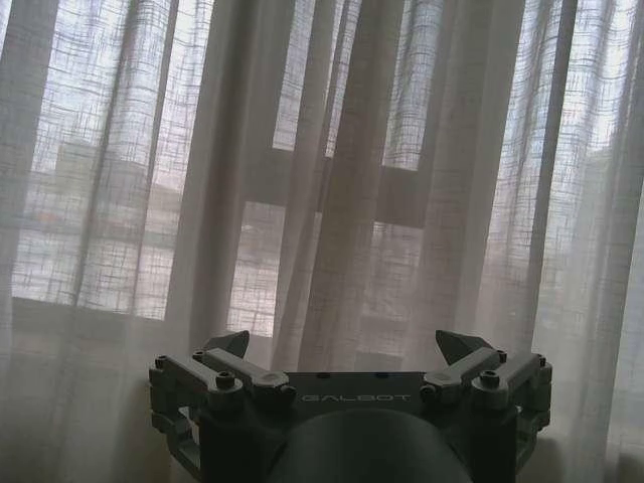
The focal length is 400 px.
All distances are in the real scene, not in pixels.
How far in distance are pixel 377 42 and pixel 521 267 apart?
0.505 m

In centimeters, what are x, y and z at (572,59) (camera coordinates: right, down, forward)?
(49.5, -37.5, 78.4)

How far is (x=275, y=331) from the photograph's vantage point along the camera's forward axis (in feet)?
2.431

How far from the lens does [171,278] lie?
2.582 ft

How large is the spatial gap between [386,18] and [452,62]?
146 millimetres

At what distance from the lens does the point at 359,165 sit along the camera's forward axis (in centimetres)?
74.1

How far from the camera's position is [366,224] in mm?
747

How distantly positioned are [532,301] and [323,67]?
601 millimetres

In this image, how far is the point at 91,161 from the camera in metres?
0.757

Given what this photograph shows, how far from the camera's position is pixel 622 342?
79.7 centimetres

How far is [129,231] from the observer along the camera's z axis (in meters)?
0.723

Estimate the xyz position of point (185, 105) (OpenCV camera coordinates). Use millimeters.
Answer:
(-278, -289, 802)

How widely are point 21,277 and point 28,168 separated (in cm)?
20.1

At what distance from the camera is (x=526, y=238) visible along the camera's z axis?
2.517 feet

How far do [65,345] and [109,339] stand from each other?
0.082 meters

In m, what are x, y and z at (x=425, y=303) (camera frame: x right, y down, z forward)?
(0.190, 0.103, 0.740)

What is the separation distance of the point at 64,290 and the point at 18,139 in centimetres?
28.7

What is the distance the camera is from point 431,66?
73.5 cm
